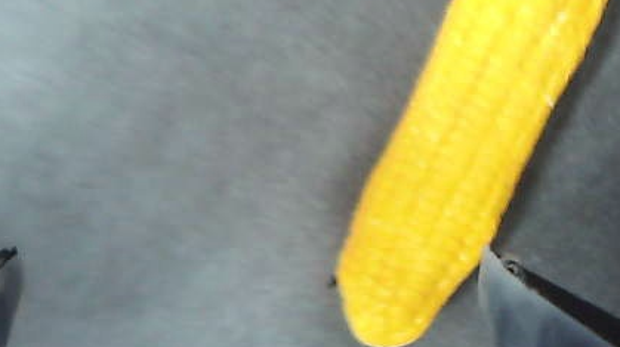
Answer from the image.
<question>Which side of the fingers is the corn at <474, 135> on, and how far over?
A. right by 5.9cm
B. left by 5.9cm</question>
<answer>A</answer>
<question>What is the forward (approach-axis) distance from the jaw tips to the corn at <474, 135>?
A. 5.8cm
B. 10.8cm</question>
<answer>A</answer>
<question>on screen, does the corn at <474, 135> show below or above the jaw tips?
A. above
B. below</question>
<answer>A</answer>
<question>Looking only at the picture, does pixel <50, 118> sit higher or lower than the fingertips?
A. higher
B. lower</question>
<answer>A</answer>
